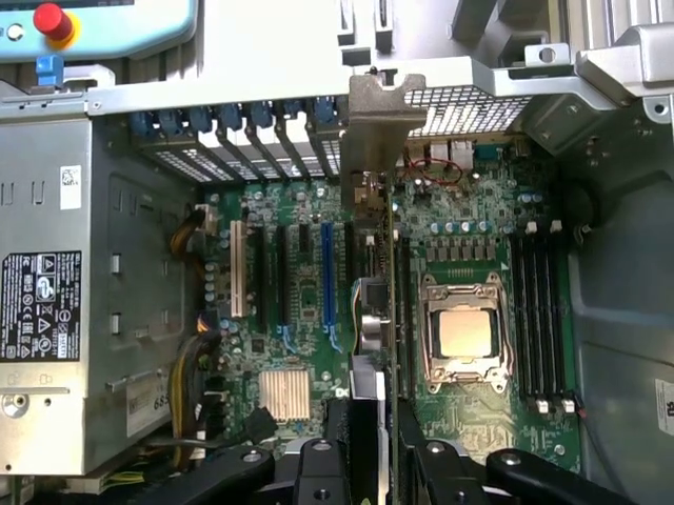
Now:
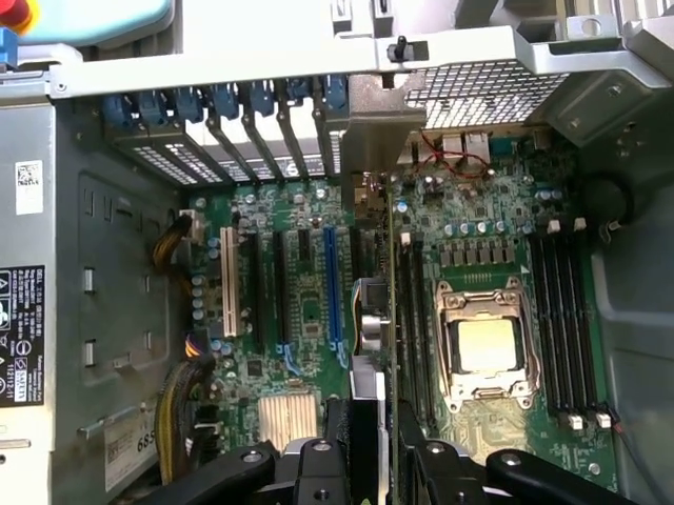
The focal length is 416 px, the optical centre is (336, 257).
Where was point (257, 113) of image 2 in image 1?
[258, 126]
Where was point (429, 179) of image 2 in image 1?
[418, 181]
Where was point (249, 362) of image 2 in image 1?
[253, 340]
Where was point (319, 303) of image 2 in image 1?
[316, 290]
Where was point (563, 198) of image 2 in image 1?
[544, 201]
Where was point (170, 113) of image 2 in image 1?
[185, 124]
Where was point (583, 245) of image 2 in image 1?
[561, 245]
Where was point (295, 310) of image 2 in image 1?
[294, 296]
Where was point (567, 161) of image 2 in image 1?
[549, 166]
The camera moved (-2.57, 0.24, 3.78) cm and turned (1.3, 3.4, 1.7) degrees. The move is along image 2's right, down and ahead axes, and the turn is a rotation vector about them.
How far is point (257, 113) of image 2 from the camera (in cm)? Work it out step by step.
In image 1: (258, 126)
Lens distortion: small
Without the rotation = (258, 126) rotated by (-1.3, -3.4, -1.7) degrees = (229, 137)
Parallax in x = 229 - 257 = -28 px
Pixels from centre = 229 - 336 = -107 px
Depth = (focal length × move right - pixels from centre × move ahead) / parallax = (416 × (-2.57) - (-107) × 3.78) / (-28) = (-1069.12 - (-404.46)) / (-28) = -664.66 / (-28) = 23.7 cm
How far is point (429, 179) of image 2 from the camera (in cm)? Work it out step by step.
In image 1: (418, 181)
Lens distortion: small
Without the rotation = (418, 181) rotated by (-1.3, -3.4, -1.7) degrees = (390, 189)
Parallax in x = 390 - 429 = -39 px
Pixels from centre = 390 - 336 = 54 px
Depth = (focal length × move right - pixels from centre × move ahead) / parallax = (416 × (-2.57) - 54 × 3.78) / (-39) = (-1069.12 - 204.12) / (-39) = -1273.24 / (-39) = 32.6 cm
